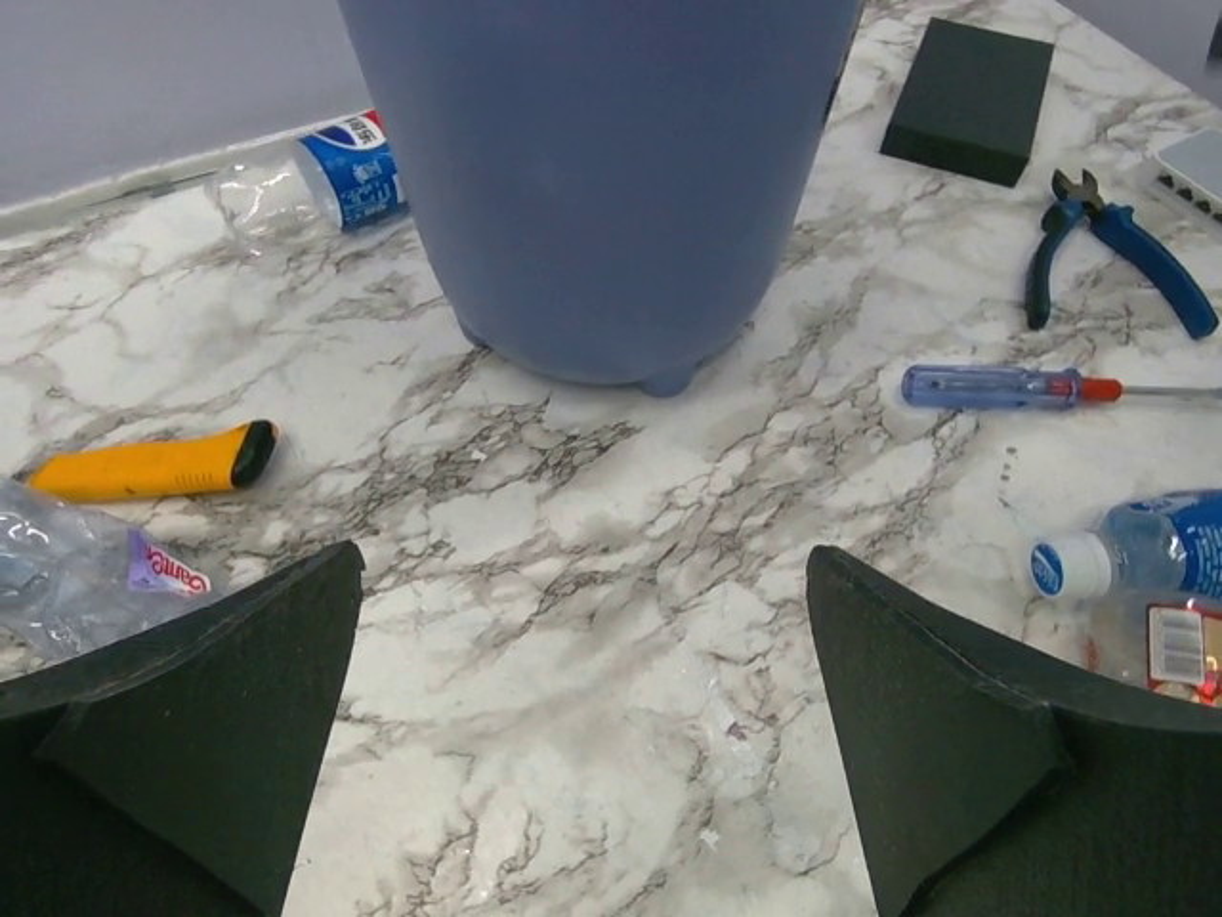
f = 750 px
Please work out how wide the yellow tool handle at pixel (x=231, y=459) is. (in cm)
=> 2.9 cm.
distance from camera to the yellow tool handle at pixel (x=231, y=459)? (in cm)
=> 38.4 cm.
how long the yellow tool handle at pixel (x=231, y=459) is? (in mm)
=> 121 mm.
